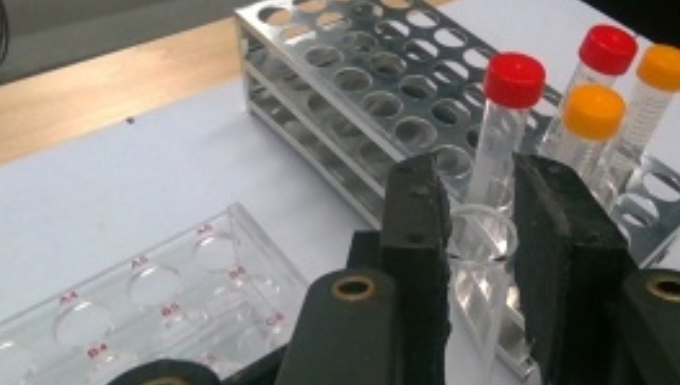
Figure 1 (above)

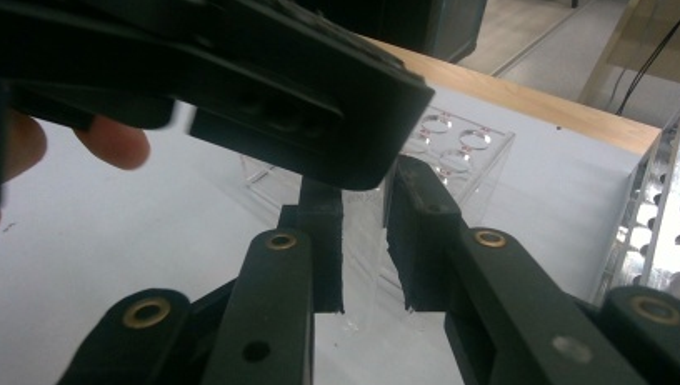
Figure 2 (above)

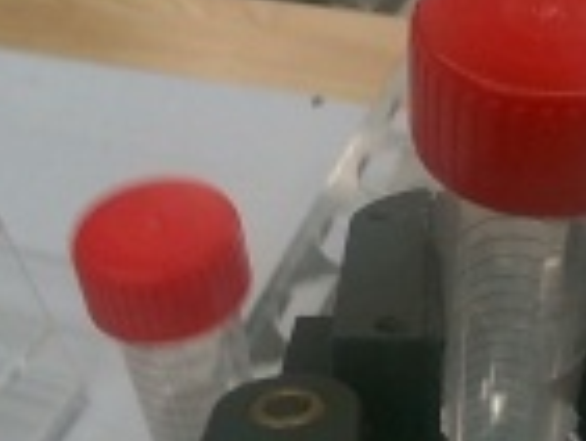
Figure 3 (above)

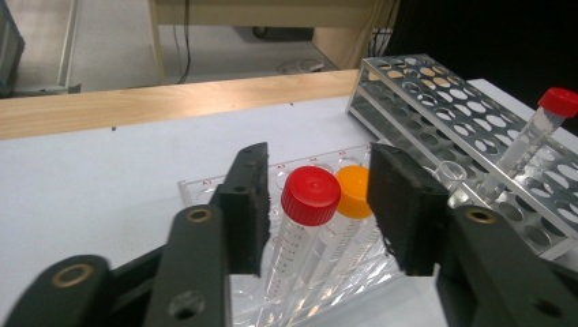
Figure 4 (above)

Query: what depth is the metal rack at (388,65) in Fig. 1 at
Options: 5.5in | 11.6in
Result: 11.6in
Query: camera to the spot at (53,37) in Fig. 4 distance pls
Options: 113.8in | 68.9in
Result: 68.9in
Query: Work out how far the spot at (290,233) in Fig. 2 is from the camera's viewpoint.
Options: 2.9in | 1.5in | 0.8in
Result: 2.9in
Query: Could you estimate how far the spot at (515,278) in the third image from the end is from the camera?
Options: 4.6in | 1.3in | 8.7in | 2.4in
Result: 2.4in
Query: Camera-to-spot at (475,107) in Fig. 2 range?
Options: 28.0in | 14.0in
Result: 14.0in
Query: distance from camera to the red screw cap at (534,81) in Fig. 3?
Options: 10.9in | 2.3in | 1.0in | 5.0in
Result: 2.3in
